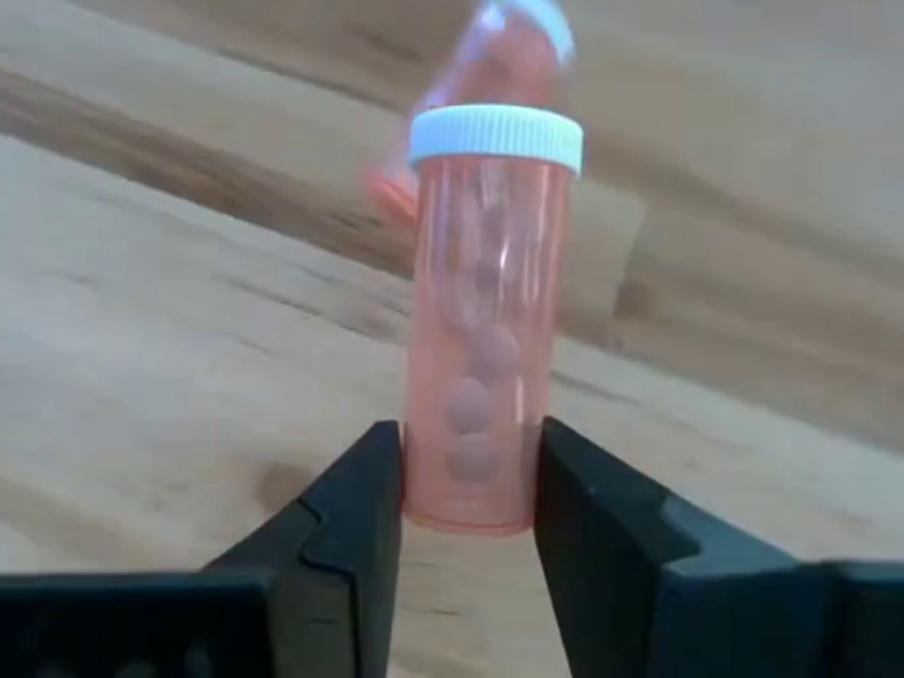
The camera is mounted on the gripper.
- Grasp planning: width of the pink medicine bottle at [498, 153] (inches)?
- About 0.9 in.
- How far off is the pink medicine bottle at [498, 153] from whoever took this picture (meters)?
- About 0.095 m.
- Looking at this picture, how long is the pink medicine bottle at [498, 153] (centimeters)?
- About 6.7 cm.
